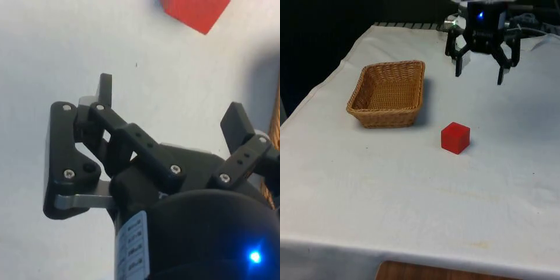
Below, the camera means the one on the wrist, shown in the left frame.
**Question:** Give me the range from the camera to the spot at pixel x=227, y=94. No need to be exact. Write numbers in words.
**Answer:** Four hundred fifty-three millimetres

**Question:** Guess how far the spot at pixel x=100, y=254 is from the lens. No need to be exact. Write numbers in words.
**Answer:** Six hundred fifty-four millimetres

**Question:** What's the camera's distance to the spot at pixel x=100, y=39? No need to be exact. Write numbers in words.
**Answer:** Three hundred ninety-two millimetres

